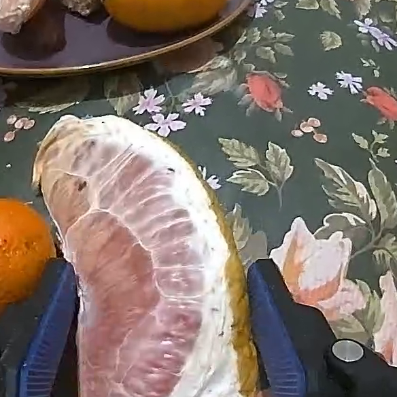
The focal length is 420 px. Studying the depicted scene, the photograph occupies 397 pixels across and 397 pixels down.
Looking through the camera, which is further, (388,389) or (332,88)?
(332,88)

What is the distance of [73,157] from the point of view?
139mm

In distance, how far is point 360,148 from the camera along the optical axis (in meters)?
0.16

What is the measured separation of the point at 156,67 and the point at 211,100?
32 mm

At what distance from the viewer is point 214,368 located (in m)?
0.10

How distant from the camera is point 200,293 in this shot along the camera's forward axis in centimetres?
10.8

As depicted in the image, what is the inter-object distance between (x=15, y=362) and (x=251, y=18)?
0.20m

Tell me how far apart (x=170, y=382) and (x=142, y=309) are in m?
0.02

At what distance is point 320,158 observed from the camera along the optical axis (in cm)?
15.9

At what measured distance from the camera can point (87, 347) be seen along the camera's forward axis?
11.1 cm

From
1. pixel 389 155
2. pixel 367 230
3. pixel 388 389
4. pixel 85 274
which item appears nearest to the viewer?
pixel 388 389

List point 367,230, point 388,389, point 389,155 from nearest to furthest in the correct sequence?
point 388,389 < point 367,230 < point 389,155

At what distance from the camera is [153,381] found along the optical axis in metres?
0.10

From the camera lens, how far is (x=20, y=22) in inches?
6.55

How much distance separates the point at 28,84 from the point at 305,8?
0.15 meters

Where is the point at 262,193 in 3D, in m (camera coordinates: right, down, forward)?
(0.023, -0.002, 0.149)

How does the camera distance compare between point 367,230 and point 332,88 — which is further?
point 332,88

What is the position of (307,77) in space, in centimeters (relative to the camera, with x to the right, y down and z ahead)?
(5.1, -5.6, 18.7)

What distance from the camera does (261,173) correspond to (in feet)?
0.50

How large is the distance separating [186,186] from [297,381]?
0.219 feet

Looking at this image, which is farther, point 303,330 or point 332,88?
point 332,88

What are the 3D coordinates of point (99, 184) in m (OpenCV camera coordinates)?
(-0.031, -0.004, 0.130)

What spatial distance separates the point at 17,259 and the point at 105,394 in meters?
0.04
